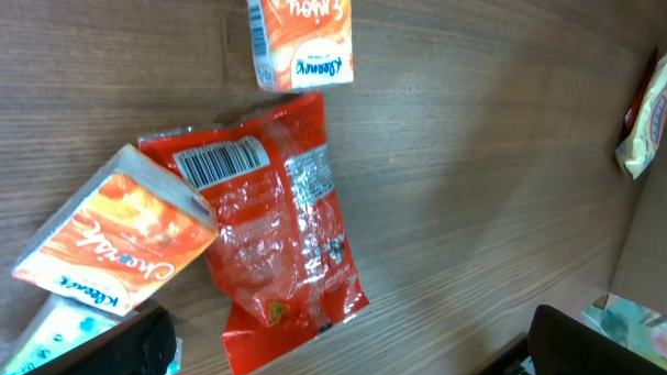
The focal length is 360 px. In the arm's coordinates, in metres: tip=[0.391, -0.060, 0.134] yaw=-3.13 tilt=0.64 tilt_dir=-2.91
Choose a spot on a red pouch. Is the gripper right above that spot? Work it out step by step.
Red pouch: at (255, 165)
Where the gripper would land: (219, 205)
Offset right in the picture ~ 0.021 m
Offset up in the picture ~ 0.019 m
Picture right, in the arm's axes = (cos(yaw), sin(yaw)) = (cos(-3.13), sin(-3.13)) = (-1.000, -0.012)
Picture up, in the arm's axes = (-sin(yaw), cos(yaw)) = (0.012, -1.000)
Move = offset right * picture right + offset up * picture up = 0.021 * (-1.000, -0.012) + 0.019 * (0.012, -1.000) = (-0.021, -0.019) m
Goal = tip + move = (0.391, -0.060) + (-0.021, -0.019) = (0.370, -0.079) m
Distance to move = sqrt((-0.021)**2 + (-0.019)**2) = 0.028 m
Lined up (within 0.02 m)? 0.028 >= 0.02, so no
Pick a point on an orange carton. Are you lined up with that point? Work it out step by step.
Orange carton: at (133, 227)
Where the gripper would land: (219, 205)
Offset right in the picture ~ -0.040 m
Offset up in the picture ~ 0.001 m
Picture right, in the arm's axes = (cos(yaw), sin(yaw)) = (cos(-3.13), sin(-3.13)) = (-1.000, -0.012)
Picture up, in the arm's axes = (-sin(yaw), cos(yaw)) = (0.012, -1.000)
Move = offset right * picture right + offset up * picture up = -0.040 * (-1.000, -0.012) + 0.001 * (0.012, -1.000) = (0.040, -0.001) m
Goal = tip + move = (0.391, -0.060) + (0.040, -0.001) = (0.431, -0.061) m
Distance to move = sqrt(0.040**2 + (-0.001)**2) = 0.040 m
Lined up (within 0.02 m)? 0.040 >= 0.02, so no
